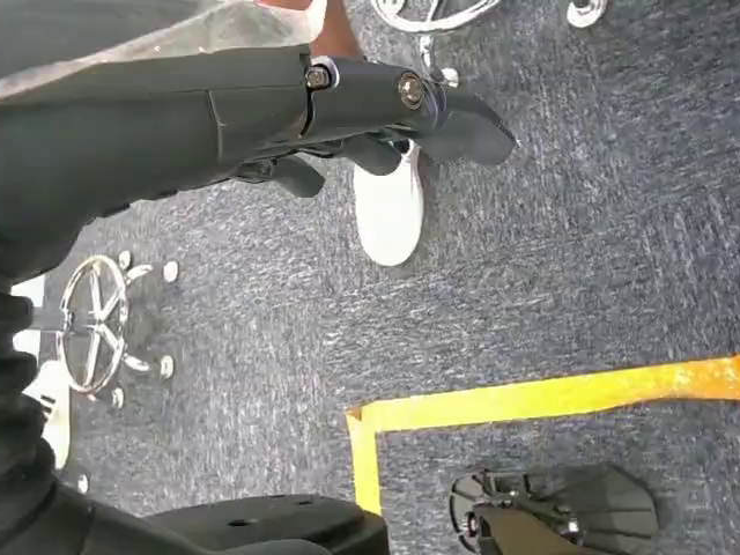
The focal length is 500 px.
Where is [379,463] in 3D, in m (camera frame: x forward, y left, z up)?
(0.687, -0.014, -0.258)

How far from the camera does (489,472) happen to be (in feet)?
1.924

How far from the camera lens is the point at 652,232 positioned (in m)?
0.537

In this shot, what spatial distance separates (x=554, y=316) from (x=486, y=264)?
111 mm

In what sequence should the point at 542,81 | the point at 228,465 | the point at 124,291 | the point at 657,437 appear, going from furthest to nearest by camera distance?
the point at 124,291 → the point at 228,465 → the point at 542,81 → the point at 657,437

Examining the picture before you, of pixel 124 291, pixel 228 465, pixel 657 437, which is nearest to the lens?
pixel 657 437

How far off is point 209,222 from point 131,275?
266mm

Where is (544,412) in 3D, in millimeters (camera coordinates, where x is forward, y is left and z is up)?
(571, -202, -157)

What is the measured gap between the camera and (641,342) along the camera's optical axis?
52.5 cm

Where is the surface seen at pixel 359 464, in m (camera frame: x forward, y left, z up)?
(0.707, 0.016, -0.267)

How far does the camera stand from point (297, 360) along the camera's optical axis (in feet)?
2.653

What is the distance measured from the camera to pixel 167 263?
3.524 feet

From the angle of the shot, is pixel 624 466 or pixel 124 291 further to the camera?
pixel 124 291

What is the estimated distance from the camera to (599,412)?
538 mm

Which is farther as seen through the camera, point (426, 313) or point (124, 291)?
point (124, 291)

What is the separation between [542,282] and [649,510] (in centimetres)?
26.2

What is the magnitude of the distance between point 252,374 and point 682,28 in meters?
0.782

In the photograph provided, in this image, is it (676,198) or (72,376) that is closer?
(676,198)

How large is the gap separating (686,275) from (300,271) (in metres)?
0.555

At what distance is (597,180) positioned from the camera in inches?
22.84

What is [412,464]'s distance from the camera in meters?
0.658

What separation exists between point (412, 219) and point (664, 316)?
1.116 feet

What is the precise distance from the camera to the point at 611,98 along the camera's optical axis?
1.924 ft
